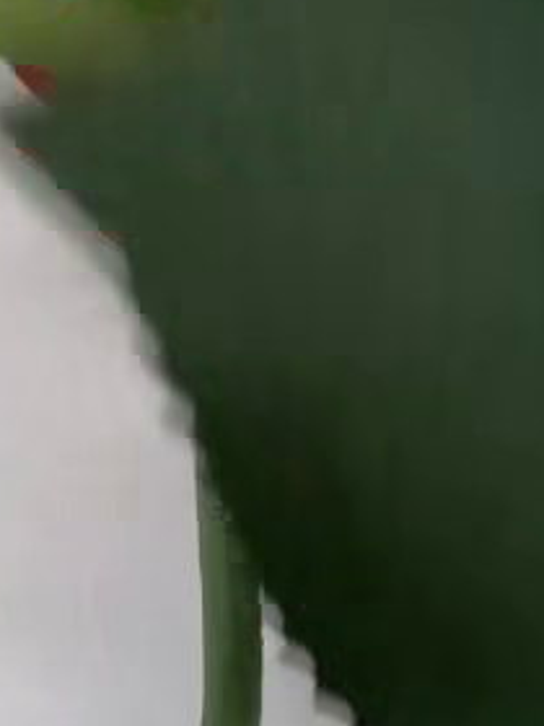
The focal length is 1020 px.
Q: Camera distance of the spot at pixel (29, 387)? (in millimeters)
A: ~184 mm
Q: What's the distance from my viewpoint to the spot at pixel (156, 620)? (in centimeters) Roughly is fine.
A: ~19 cm
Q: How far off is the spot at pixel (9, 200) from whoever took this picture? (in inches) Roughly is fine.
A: ~7 in
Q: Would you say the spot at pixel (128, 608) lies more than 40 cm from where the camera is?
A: nope
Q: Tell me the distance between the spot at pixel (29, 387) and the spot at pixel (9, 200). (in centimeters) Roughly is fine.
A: ~3 cm
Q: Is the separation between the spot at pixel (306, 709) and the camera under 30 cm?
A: yep
